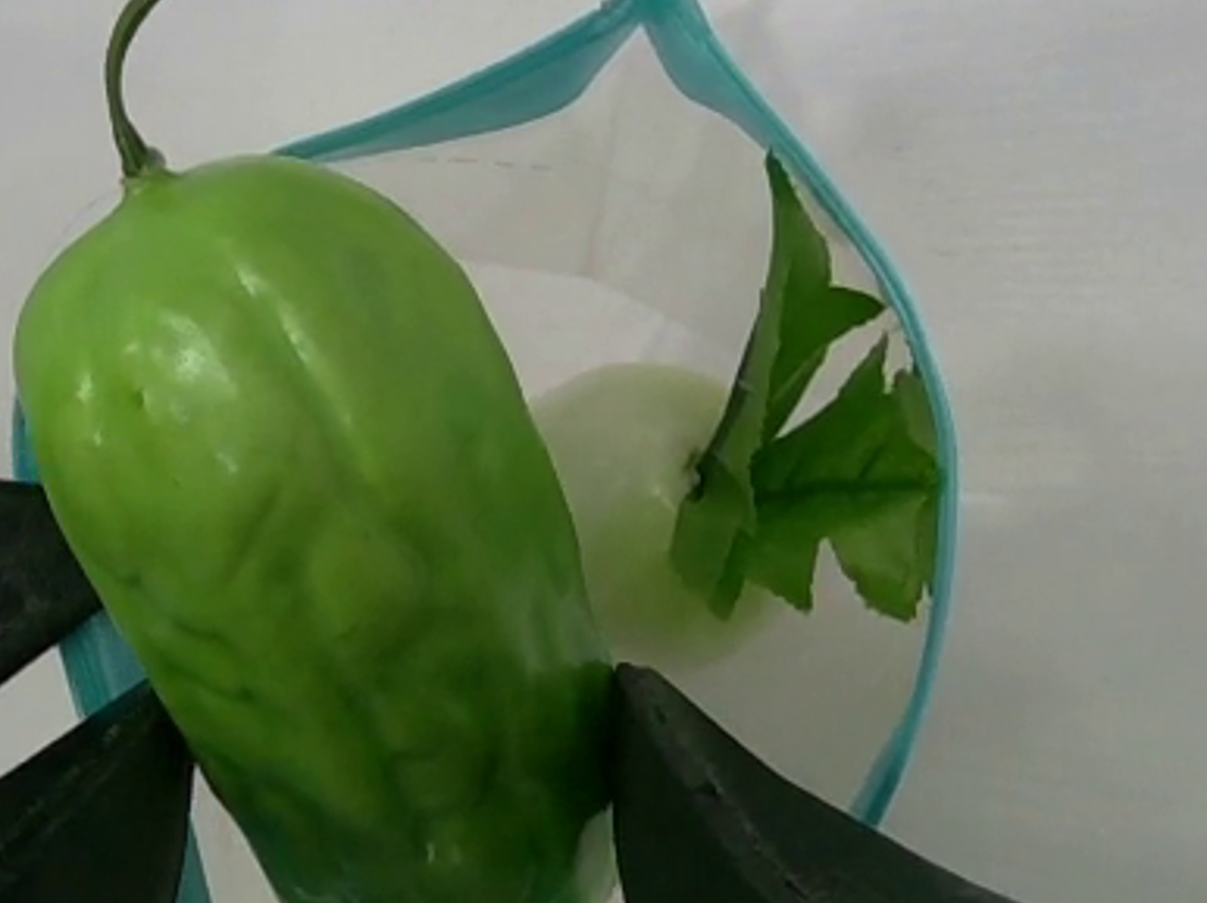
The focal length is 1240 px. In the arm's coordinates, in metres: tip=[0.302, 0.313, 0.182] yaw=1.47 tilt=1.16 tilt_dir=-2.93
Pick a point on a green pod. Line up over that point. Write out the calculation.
Green pod: at (301, 488)
Spot straight below the gripper: (815, 736)
Error right in the image ≈ 0.024 m, after correcting for the viewing angle (in raw pixels, the point is left of the landing spot)
Error up in the image ≈ 0.014 m
Image right, in the arm's axes = (cos(yaw), sin(yaw)) = (cos(1.47), sin(1.47)) = (0.101, 0.995)
Image up, in the arm's axes = (-sin(yaw), cos(yaw)) = (-0.995, 0.101)
Move = error right * image right + error up * image up = 0.024 * (0.101, 0.995) + 0.014 * (-0.995, 0.101) = (-0.012, 0.025) m
Goal = tip + move = (0.302, 0.313) + (-0.012, 0.025) = (0.290, 0.338) m
Length of the move = sqrt((-0.012)^2 + 0.025^2) = 0.028 m
Lined up before moving (within 0.02 m)? 0.028 >= 0.02, so no
